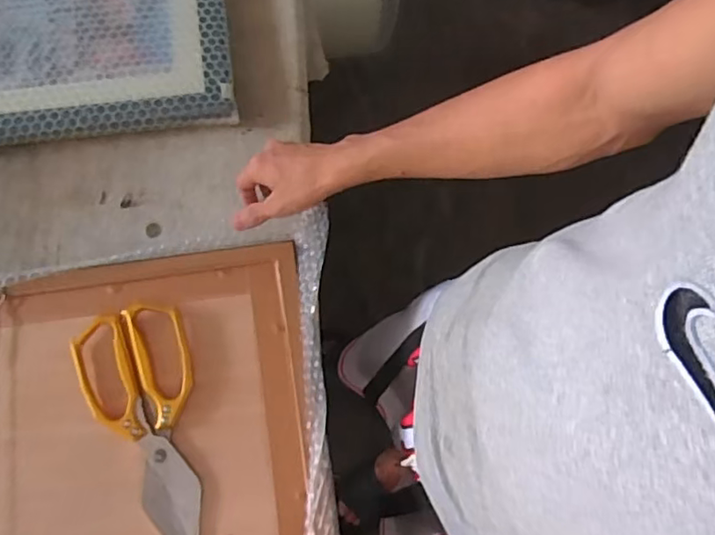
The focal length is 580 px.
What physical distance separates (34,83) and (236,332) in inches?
13.67

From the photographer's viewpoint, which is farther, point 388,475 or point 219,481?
point 388,475

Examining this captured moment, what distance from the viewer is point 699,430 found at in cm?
20.3

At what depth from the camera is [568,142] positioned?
1.304 feet

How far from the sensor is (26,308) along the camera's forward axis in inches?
21.07

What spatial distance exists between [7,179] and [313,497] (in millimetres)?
444

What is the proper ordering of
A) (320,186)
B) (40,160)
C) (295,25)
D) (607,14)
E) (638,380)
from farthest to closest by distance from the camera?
(607,14), (295,25), (40,160), (320,186), (638,380)

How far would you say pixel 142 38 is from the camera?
61.5 centimetres

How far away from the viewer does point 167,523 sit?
1.636ft

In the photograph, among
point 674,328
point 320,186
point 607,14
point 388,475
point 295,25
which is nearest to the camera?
point 674,328

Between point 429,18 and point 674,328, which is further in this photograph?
point 429,18

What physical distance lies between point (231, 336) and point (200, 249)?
0.09 m

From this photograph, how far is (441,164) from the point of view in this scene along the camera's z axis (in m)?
0.46

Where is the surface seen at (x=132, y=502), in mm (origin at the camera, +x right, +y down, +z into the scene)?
(-195, 203, 506)

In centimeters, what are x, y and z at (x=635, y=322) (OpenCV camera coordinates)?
(11.0, 2.2, 23.7)

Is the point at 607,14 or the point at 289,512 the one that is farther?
the point at 607,14

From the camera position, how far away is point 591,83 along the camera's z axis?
376mm

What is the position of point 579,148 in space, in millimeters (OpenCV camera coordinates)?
(150, -82, 398)

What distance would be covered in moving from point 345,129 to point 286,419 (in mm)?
1155

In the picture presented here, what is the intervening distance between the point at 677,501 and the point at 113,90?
59.9 centimetres

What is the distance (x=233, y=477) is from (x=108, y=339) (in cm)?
16.8

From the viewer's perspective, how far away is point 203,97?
0.60 metres

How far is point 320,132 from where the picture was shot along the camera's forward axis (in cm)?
156.5
